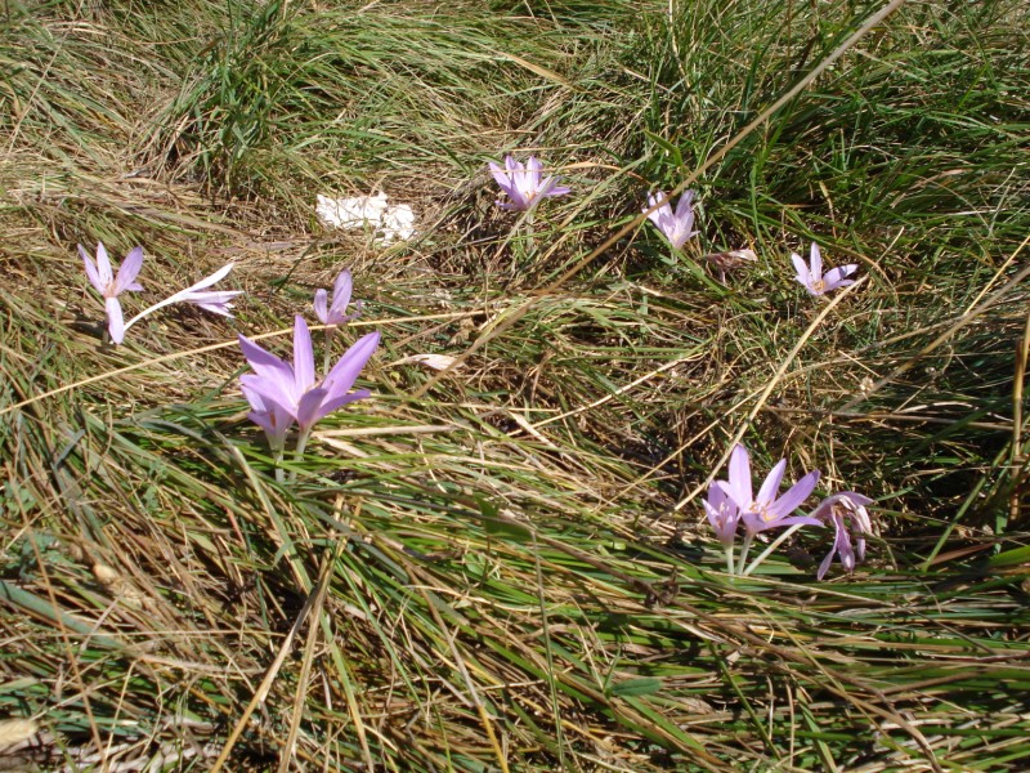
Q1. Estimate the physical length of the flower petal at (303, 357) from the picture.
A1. I'd say 4.8 centimeters.

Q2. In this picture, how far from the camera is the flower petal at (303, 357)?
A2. It's roughly 56.6 centimeters from the lens.

